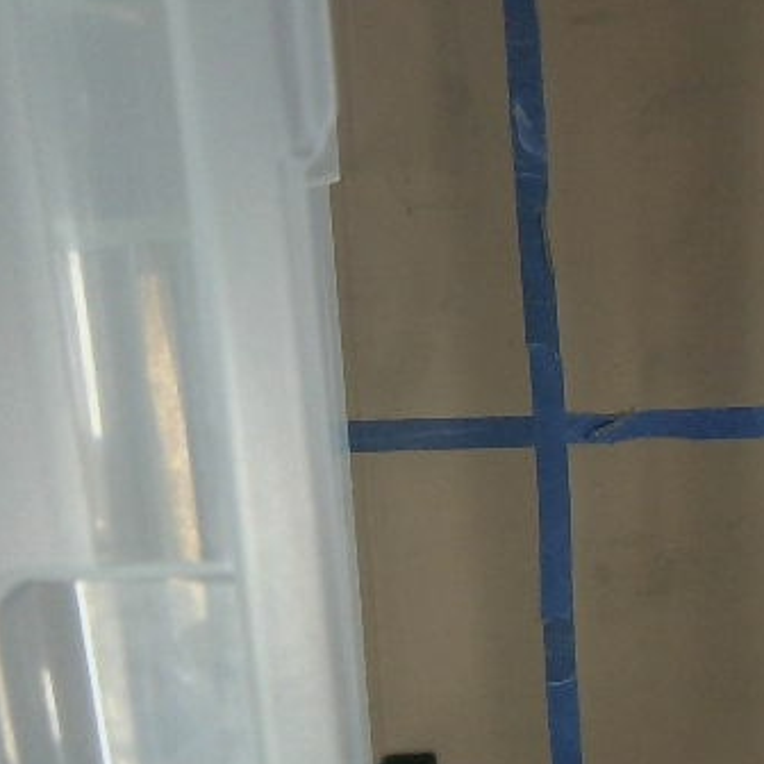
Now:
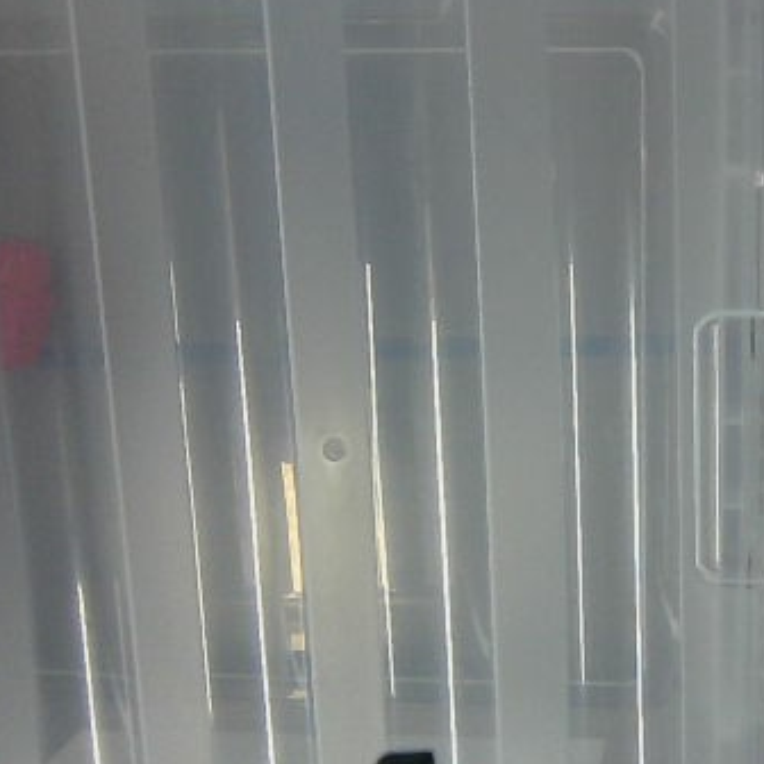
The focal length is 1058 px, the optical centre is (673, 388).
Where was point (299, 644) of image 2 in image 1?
out of view
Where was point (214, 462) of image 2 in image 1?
out of view
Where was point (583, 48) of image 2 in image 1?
out of view
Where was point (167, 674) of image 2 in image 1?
out of view
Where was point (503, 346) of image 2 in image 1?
out of view
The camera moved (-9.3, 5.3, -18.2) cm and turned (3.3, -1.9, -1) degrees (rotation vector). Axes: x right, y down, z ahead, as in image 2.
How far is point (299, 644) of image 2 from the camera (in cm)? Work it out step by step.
In image 1: out of view, so can't triangulate
Estimated depth ≈ 35.8 cm
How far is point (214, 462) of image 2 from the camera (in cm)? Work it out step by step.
In image 1: out of view, so can't triangulate
Estimated depth ≈ 34.9 cm
